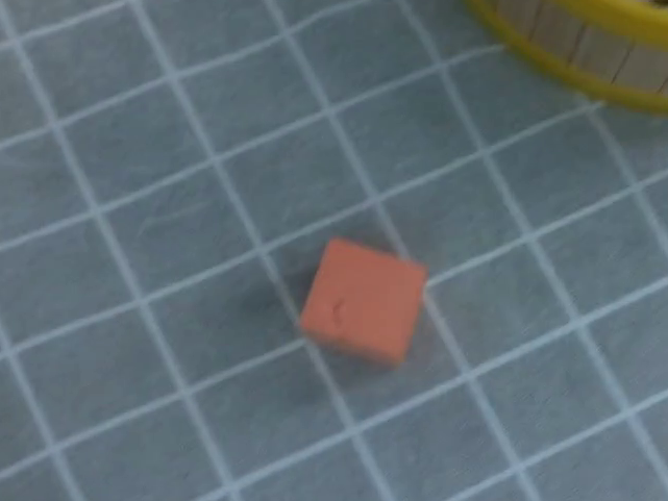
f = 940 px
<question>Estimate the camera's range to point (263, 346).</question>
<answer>14.2 inches</answer>
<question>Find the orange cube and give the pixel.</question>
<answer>(364, 300)</answer>
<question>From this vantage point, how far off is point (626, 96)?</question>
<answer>14.7 inches</answer>
